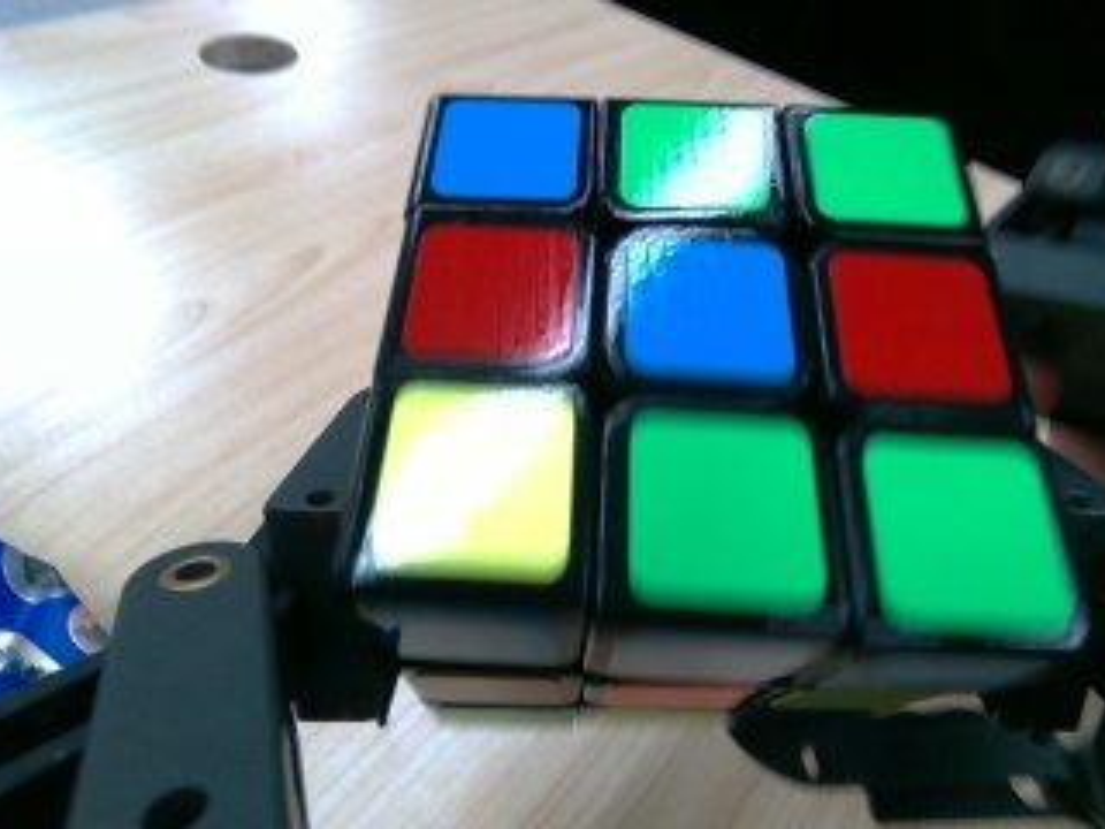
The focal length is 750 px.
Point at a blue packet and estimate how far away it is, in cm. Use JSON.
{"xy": [12, 626], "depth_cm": 15.9}
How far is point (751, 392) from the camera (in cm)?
7.0
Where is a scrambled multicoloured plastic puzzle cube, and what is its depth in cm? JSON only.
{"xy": [709, 499], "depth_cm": 6.5}
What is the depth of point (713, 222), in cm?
8.0
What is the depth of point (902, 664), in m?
0.06
